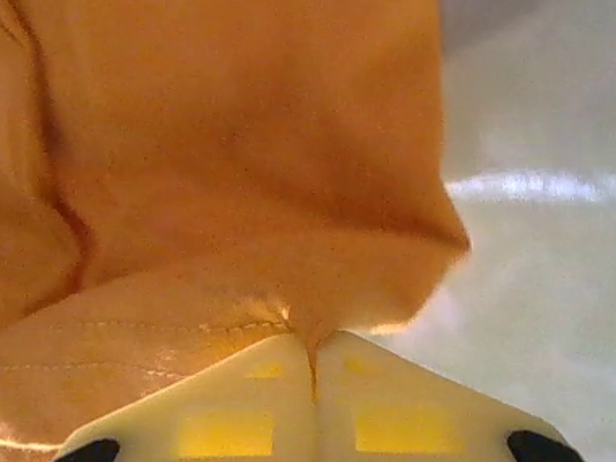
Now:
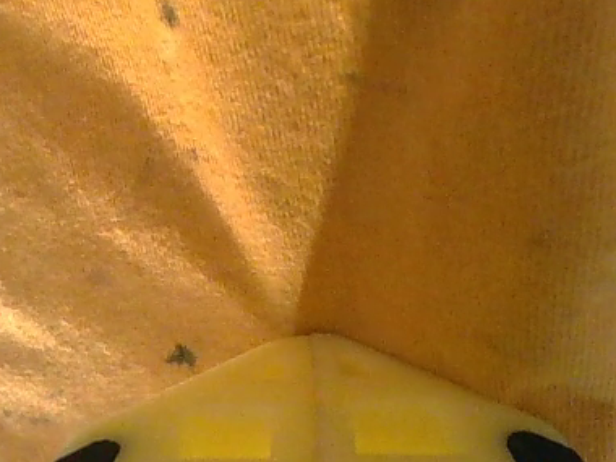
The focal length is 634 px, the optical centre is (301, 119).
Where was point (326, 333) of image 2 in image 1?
moved
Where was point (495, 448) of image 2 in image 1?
on the gripper
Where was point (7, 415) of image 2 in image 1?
out of view
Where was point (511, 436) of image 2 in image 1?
on the gripper
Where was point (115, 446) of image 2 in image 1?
on the gripper
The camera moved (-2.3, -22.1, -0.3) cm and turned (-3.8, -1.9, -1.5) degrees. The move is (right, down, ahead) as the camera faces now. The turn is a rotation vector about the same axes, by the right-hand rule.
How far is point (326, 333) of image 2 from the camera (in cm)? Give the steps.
In image 1: it moved, so can't triangulate
Depth ≈ 8.8 cm
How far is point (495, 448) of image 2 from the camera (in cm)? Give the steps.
In image 1: it moves with the camera, so can't triangulate
Depth ≈ 6.1 cm
